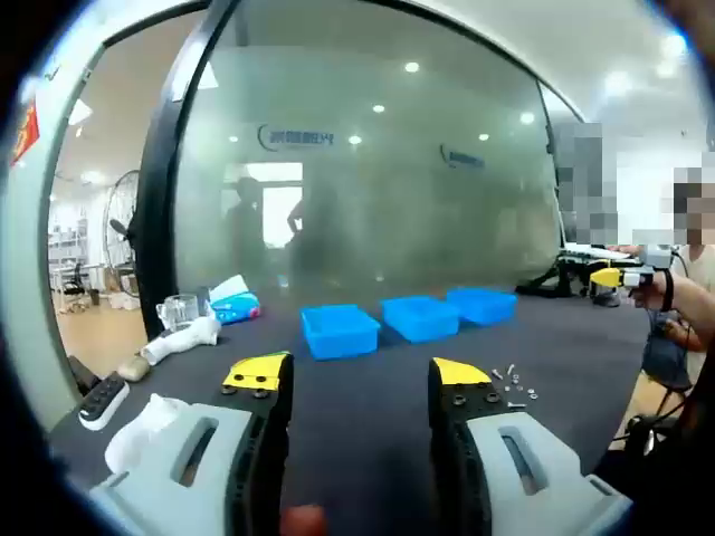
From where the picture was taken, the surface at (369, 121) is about 0.708 m away.
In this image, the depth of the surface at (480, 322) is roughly 0.474 m.
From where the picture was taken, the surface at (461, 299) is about 0.543 m away.
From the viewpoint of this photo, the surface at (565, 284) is 0.601 m away.
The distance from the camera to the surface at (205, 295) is 0.532 m.
